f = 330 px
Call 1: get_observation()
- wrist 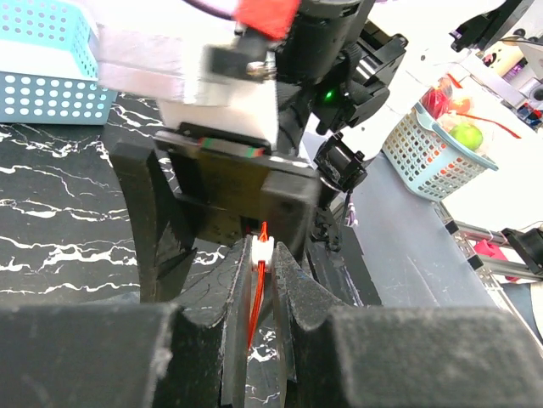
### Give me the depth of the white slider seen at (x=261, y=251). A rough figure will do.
14 centimetres.

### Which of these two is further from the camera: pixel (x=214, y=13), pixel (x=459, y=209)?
Pixel (x=459, y=209).

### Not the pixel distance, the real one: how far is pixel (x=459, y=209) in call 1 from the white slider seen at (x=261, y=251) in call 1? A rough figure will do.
110 centimetres.

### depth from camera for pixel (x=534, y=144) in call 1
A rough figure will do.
105 centimetres.

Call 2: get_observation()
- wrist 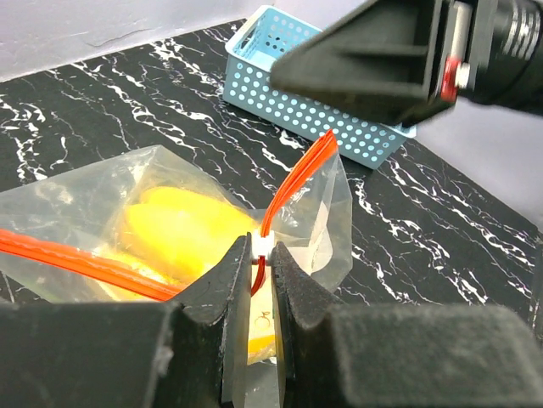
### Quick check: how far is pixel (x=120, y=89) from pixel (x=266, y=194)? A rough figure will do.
25 centimetres.

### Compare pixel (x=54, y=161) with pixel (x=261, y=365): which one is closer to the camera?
Pixel (x=261, y=365).

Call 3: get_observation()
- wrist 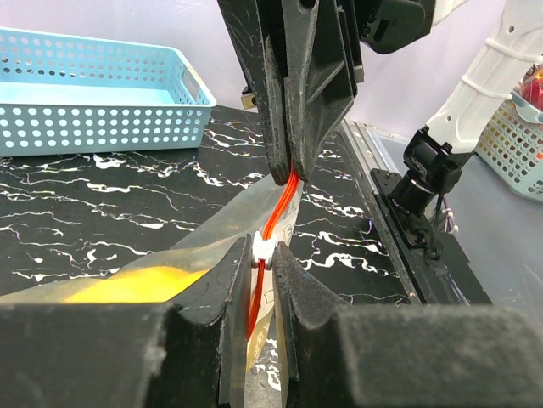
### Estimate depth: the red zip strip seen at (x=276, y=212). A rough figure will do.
15 centimetres.

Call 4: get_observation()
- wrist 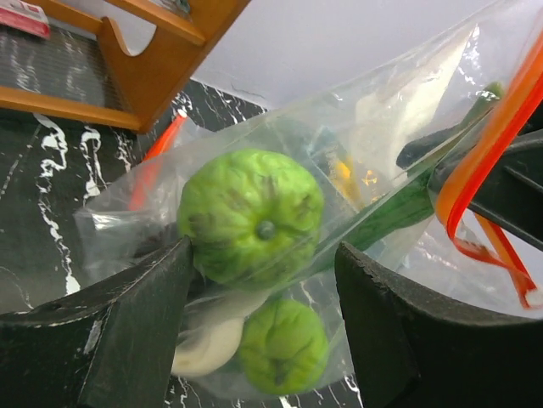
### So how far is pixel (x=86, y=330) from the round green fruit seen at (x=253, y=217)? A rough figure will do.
9 centimetres.

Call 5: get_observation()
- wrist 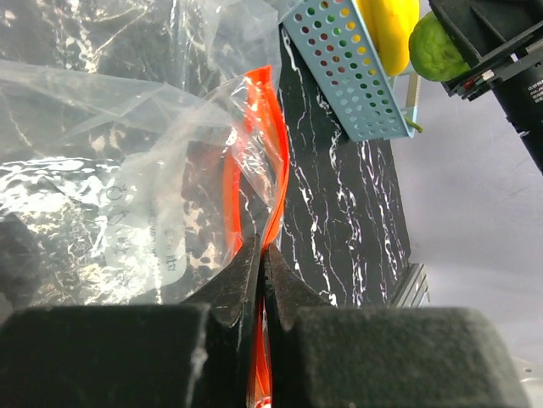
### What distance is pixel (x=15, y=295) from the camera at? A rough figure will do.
16 centimetres.

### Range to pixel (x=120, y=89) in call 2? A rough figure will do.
46 centimetres.

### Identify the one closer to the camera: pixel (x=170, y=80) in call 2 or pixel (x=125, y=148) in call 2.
Pixel (x=125, y=148) in call 2.

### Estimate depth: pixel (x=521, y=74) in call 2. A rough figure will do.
18 centimetres.

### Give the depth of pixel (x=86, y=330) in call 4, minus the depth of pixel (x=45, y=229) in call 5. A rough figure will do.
-11 centimetres.

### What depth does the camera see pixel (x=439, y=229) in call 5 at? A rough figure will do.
67 centimetres.

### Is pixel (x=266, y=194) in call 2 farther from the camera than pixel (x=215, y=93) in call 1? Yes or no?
Yes.

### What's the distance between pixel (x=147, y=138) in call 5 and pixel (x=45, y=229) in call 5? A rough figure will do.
8 centimetres.

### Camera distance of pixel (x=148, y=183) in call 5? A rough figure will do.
21 centimetres.

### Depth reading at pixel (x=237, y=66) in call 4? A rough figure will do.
63 centimetres.

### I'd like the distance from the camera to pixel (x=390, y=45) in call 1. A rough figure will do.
26 centimetres.

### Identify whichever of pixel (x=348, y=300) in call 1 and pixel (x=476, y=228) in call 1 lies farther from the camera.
Pixel (x=476, y=228) in call 1.

